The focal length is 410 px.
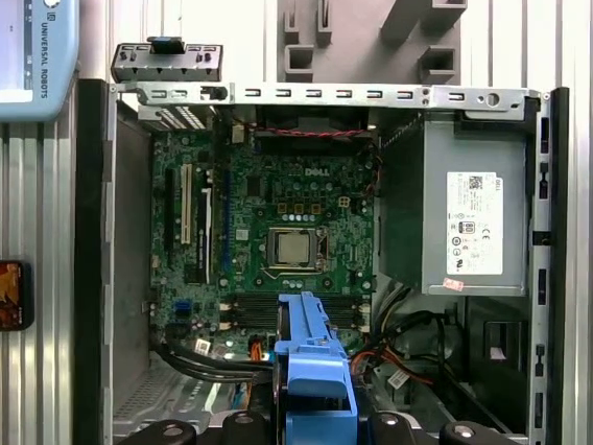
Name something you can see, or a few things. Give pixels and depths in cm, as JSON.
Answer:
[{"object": "blue bracket", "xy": [314, 362], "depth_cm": 12.4}, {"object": "green board", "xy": [284, 242], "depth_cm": 44.6}]

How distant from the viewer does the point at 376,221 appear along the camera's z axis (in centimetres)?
46.0

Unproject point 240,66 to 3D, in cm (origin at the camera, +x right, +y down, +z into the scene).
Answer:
(-6.4, -17.8, 47.0)

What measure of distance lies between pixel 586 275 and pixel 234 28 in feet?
1.617

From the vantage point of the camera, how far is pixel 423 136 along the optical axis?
318 millimetres

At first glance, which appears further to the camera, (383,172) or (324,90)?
(383,172)

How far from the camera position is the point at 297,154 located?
41.4cm

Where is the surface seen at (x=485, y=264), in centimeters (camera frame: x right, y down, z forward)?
(14.3, 3.2, 31.5)

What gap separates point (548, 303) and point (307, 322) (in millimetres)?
227

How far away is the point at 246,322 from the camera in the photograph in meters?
0.444

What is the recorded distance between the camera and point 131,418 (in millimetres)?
327

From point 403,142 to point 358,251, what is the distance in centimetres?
13.3

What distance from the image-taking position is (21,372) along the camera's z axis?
0.461 m

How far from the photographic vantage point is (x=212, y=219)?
0.380 m

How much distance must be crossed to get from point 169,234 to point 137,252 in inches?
1.76

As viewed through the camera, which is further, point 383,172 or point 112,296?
point 383,172

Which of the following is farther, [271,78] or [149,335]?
[271,78]

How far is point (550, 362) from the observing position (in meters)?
0.306
